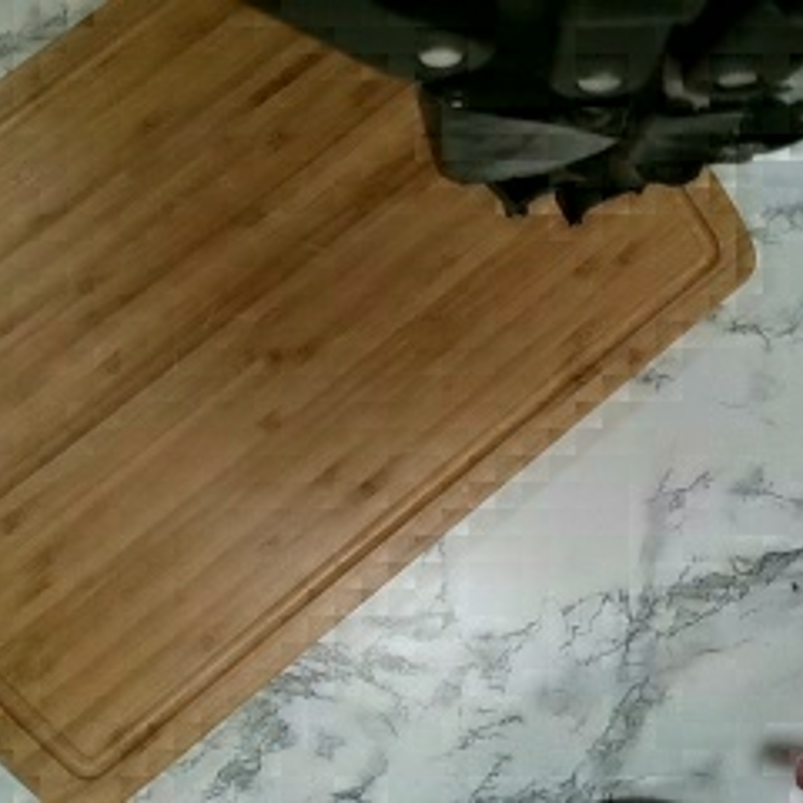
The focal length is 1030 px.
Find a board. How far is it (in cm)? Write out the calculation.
Location: (189, 416)
Edges: (21, 71), (419, 549)
Size in the image = sqrt((419 - 21)^2 + (549 - 71)^2) = 622 px
True size: about 29.1 cm
Distance = focal length * true size / size in the image = 1030 * 29.1 / 622 = 48.2 cm
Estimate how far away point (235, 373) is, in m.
0.47
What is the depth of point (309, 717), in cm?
45.9
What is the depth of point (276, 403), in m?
0.46
